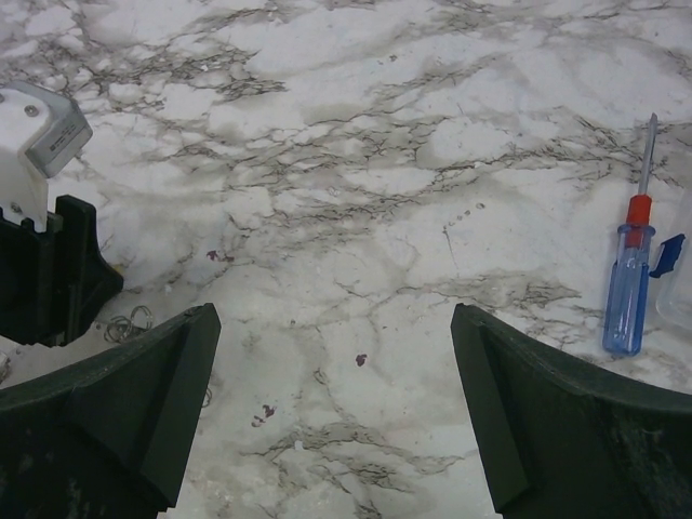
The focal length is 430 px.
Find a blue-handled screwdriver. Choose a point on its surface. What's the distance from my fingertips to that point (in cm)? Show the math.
Where the fingertips would meet: at (332, 318), depth ≈ 14.9 cm
Blue-handled screwdriver: at (623, 329), depth ≈ 29.0 cm
Forward = object depth - fingertip depth = 29.0 - 14.9 = 14.1 cm
Right of the fingertips ≈ 19.5 cm
Down from the fingertips ≈ 2.7 cm
Distance = √(forward² + right² + down²) = √(14.1² + 19.5² + 2.7²) = 24.2 cm
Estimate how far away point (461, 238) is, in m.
0.34
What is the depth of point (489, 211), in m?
0.34
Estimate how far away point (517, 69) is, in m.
0.37
